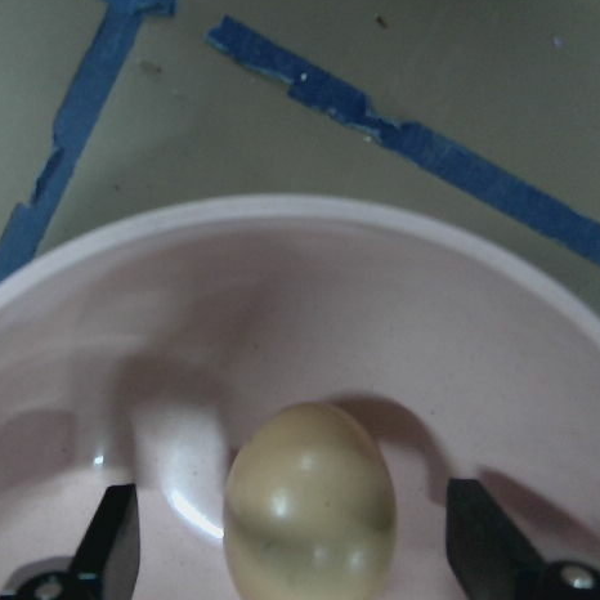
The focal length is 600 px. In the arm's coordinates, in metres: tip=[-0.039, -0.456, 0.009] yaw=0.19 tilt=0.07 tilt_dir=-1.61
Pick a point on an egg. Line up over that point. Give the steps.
Egg: at (309, 491)
Spot straight below the gripper: (289, 506)
Offset right in the picture ≈ 0.003 m
Offset up in the picture ≈ 0.017 m
Picture right, in the arm's axes = (cos(yaw), sin(yaw)) = (cos(0.19), sin(0.19)) = (0.982, 0.189)
Picture up, in the arm's axes = (-sin(yaw), cos(yaw)) = (-0.189, 0.982)
Move = offset right · picture right + offset up · picture up = 0.003 · (0.982, 0.189) + 0.017 · (-0.189, 0.982) = (0.000, 0.017) m
New position = tip + move = (-0.039, -0.456) + (0.000, 0.017) = (-0.039, -0.439) m
Length of the move = √(0.000² + 0.017²) = 0.017 m
Lined up before moving (within 0.02 m)? 0.017 < 0.02, so yes
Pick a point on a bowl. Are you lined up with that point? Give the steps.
Bowl: at (131, 356)
Spot straight below the gripper: (289, 506)
Offset right in the picture ≈ -0.041 m
Offset up in the picture ≈ 0.041 m
Picture right, in the arm's axes = (cos(yaw), sin(yaw)) = (cos(0.19), sin(0.19)) = (0.982, 0.189)
Picture up, in the arm's axes = (-sin(yaw), cos(yaw)) = (-0.189, 0.982)
Move = offset right · picture right + offset up · picture up = -0.041 · (0.982, 0.189) + 0.041 · (-0.189, 0.982) = (-0.048, 0.033) m
New position = tip + move = (-0.039, -0.456) + (-0.048, 0.033) = (-0.087, -0.423) m
Length of the move = √((-0.048)² + 0.033²) = 0.058 m
Lined up (within 0.02 m)? 0.058 ≥ 0.02, so no
